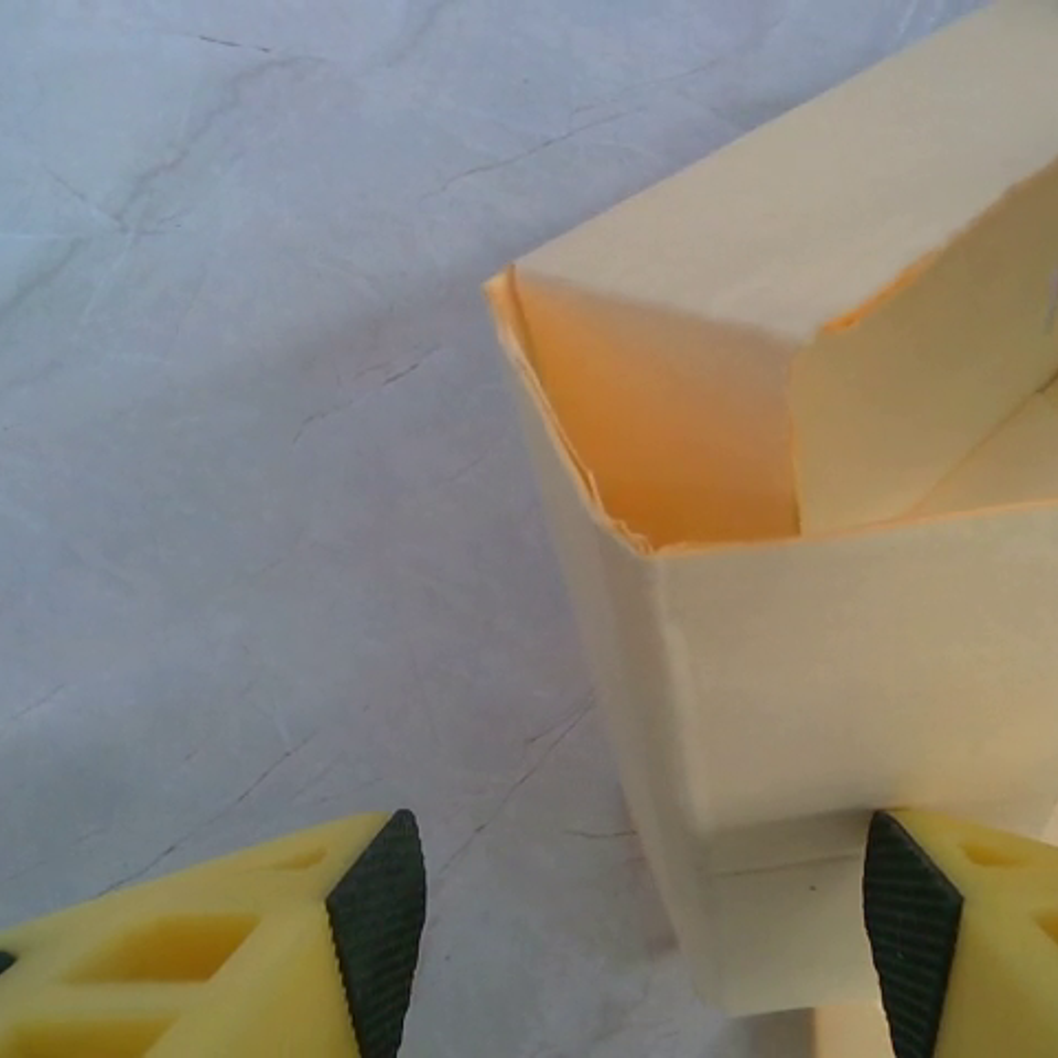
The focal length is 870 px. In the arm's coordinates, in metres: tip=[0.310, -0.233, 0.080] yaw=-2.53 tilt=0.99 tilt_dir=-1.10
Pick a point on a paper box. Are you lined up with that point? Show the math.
Paper box: pixel (876, 538)
Going straight down, the gripper lands at: (642, 859)
Error right in the picture ≈ 0.009 m
Error up in the picture ≈ 0.016 m
Picture right, in the arm's axes = (cos(yaw), sin(yaw)) = (cos(-2.53), sin(-2.53)) = (-0.819, -0.574)
Picture up, in the arm's axes = (-sin(yaw), cos(yaw)) = (0.574, -0.819)
Move = error right × picture right + error up × picture up = 0.009 × (-0.819, -0.574) + 0.016 × (0.574, -0.819) = (0.002, -0.018) m
Target = tip + move = (0.310, -0.233) + (0.002, -0.018) = (0.312, -0.251) m
Distance to move = √(0.002² + (-0.018)²) = 0.018 m
Lined up (within 0.02 m)? 0.018 < 0.02, so yes
